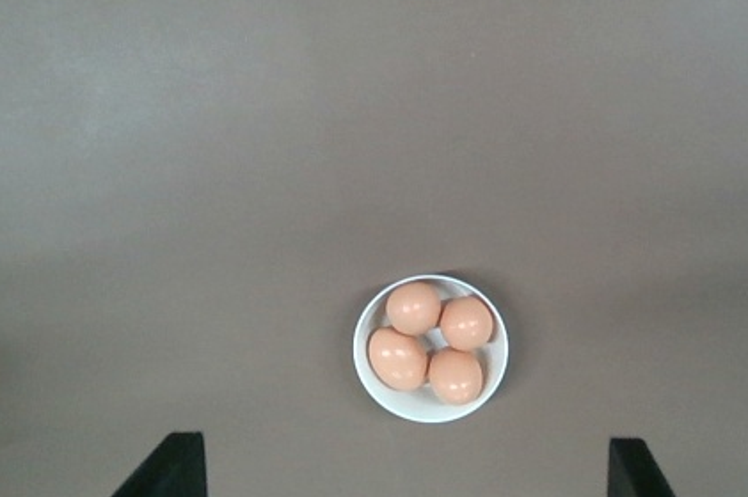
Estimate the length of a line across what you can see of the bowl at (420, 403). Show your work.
Physical span: about 12.0 cm
Edges: (354, 349), (507, 349)
Apparent span = 507 - 354 = 153 px
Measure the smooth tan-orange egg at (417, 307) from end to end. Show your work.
Physical span: about 4.0 cm
Edges: (390, 318), (440, 298)
Apparent span = sqrt((440 - 390)^2 + (318 - 298)^2) = 54 px
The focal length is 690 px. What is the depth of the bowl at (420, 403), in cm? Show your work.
Distance = focal length * physical span / apparent span = 690 * 12.0 / 153 = 54.1 cm
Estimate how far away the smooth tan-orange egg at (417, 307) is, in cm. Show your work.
Distance = focal length * physical span / apparent span = 690 * 4.0 / 54 = 51.1 cm
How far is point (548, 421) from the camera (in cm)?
58.5
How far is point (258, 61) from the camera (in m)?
0.543
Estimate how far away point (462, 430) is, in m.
0.586
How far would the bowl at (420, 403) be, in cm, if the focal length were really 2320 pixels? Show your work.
Distance = focal length * physical span / apparent span = 2320 * 12.0 / 153 = 182.0 cm
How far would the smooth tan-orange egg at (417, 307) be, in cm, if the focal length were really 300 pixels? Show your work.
Distance = focal length * physical span / apparent span = 300 * 4.0 / 54 = 22.2 cm
